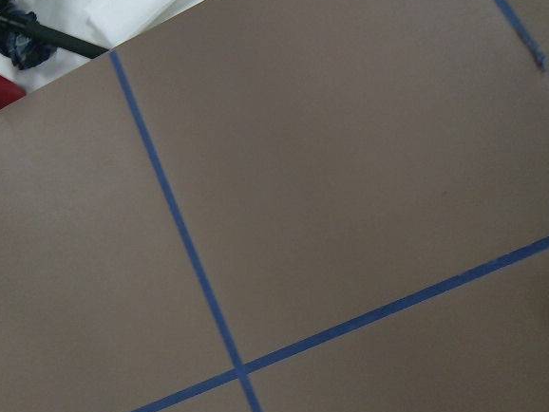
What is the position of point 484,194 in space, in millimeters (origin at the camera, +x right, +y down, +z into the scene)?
(199, -11, 421)

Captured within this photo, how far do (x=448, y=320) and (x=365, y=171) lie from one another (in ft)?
0.530

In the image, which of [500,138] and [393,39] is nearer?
[500,138]

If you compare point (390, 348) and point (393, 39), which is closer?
point (390, 348)

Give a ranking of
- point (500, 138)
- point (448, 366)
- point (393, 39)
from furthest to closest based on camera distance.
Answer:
point (393, 39), point (500, 138), point (448, 366)

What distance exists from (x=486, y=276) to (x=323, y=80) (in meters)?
0.253

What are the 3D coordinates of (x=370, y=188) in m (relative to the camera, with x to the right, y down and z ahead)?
(0.096, -0.017, 0.442)

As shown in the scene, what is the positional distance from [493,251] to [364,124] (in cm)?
17.3

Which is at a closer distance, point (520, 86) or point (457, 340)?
point (457, 340)

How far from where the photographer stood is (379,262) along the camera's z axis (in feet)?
1.406

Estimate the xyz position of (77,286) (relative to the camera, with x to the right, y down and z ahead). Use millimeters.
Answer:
(-218, 89, 485)

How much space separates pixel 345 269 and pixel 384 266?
37mm

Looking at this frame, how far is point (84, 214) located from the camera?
1.632ft

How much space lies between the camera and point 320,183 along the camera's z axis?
452 millimetres

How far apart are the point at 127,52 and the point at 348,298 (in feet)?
1.234

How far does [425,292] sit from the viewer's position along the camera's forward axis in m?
0.416

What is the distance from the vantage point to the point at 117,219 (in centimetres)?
48.8

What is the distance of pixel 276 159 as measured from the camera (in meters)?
0.465

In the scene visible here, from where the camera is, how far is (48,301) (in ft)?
1.601

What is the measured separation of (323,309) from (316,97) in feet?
0.717

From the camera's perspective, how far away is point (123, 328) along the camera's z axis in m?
0.466

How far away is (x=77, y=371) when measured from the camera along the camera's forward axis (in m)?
0.468

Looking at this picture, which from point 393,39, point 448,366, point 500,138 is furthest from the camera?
point 393,39
